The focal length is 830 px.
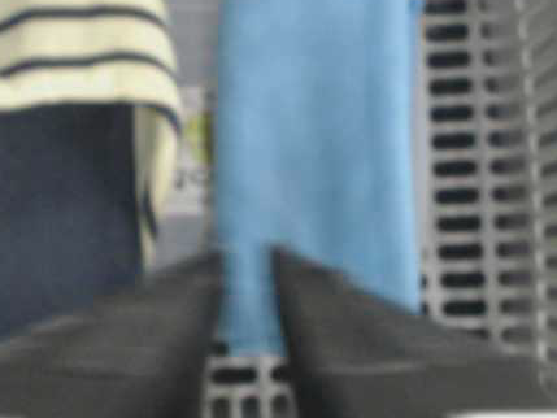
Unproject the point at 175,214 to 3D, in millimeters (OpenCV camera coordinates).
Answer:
(-45, 3, 358)

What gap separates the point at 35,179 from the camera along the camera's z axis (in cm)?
34.6

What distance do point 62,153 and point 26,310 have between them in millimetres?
67

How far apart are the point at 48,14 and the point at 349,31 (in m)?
0.11

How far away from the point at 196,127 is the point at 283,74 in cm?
5.3

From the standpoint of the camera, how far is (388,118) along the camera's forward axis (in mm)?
313

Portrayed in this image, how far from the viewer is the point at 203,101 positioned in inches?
13.75

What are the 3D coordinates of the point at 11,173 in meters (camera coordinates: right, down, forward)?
(-0.112, -0.015, 0.345)

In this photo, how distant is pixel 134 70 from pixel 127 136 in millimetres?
45

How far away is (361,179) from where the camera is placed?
12.36 inches

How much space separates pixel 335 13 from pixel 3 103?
12.9cm

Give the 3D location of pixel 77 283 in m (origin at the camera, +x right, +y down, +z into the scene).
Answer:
(-0.083, 0.031, 0.339)

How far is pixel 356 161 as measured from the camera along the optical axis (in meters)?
0.31

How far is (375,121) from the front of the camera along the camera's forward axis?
31.3 cm

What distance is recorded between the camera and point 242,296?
31.7 centimetres

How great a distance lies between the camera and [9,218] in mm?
343

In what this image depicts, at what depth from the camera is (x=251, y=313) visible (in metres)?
0.32

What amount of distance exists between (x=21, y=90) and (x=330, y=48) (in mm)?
116
